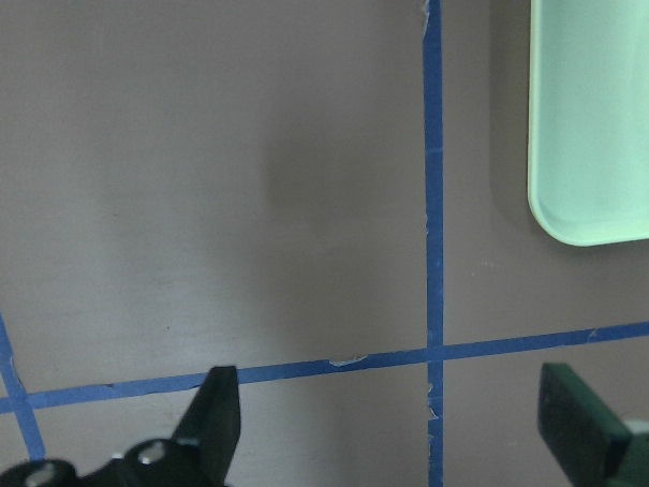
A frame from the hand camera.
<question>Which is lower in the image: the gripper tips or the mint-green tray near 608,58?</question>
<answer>the gripper tips</answer>
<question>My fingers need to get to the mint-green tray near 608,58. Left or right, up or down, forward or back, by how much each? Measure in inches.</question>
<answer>4.7 in to the right; 4.6 in up; 5.1 in forward</answer>
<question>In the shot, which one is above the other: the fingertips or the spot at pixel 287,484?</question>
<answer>the fingertips</answer>
